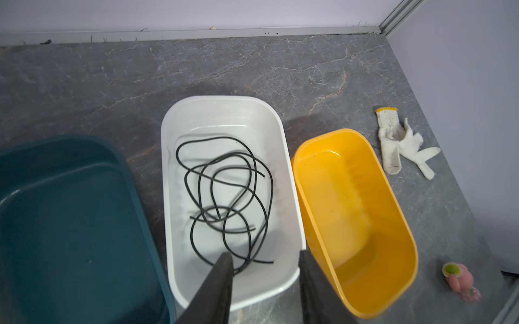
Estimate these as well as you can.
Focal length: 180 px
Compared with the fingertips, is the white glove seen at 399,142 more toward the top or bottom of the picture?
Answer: top
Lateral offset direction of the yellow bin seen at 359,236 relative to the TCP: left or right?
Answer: right
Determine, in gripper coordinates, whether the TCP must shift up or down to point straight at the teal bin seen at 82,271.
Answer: down
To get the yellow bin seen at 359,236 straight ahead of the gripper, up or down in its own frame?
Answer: down
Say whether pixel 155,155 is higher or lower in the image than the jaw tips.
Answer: higher
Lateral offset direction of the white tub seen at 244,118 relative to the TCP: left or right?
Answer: left
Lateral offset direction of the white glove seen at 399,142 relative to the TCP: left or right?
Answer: right
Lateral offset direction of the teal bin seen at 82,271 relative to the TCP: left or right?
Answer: left
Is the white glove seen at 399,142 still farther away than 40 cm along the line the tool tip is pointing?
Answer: no
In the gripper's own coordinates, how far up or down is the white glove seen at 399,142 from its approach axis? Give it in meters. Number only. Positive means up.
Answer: -0.060
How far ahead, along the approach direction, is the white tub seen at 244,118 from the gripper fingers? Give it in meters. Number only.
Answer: 0.238
